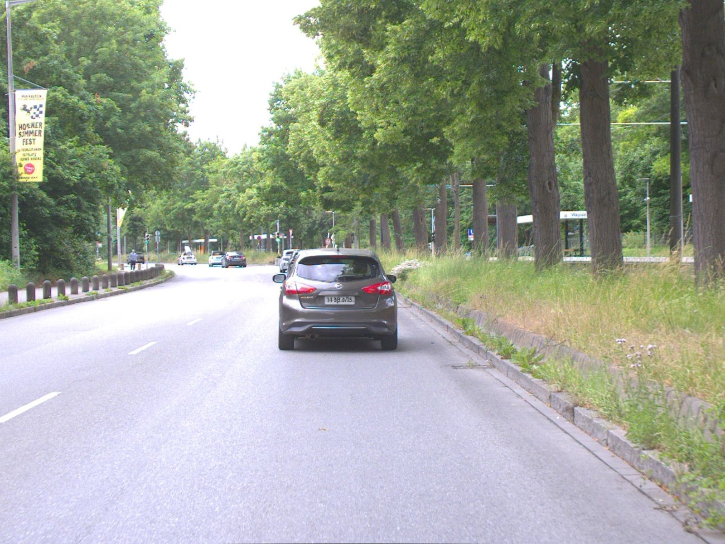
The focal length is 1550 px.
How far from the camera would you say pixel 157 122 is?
257 feet

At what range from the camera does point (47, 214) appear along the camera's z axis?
6315cm

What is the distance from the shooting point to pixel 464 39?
26.5 meters

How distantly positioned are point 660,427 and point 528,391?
603 cm

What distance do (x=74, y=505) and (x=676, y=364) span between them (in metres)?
5.06

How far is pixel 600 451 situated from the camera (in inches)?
462

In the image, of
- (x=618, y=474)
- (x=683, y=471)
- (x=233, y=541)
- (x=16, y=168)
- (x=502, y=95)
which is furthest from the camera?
(x=16, y=168)

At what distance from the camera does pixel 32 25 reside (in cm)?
6637

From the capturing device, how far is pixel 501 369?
19824mm

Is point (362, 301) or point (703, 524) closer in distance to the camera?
point (703, 524)

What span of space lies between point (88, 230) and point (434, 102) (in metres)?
37.7

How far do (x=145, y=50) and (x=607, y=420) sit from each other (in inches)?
2744

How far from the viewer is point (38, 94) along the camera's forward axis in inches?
2375

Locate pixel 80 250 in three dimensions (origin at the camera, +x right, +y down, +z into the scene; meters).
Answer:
(-12.90, -0.99, 70.83)

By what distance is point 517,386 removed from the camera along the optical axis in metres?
17.3

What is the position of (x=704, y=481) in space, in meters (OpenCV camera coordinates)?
(2.05, 1.24, 9.33)

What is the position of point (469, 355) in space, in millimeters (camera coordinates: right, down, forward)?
(1512, 1169, 22004)

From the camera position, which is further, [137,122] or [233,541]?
[137,122]

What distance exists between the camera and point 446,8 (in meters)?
21.7

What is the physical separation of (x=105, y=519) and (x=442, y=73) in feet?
74.2

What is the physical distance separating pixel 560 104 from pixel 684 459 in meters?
26.0

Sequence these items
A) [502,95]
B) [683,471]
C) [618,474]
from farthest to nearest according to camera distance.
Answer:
1. [502,95]
2. [618,474]
3. [683,471]
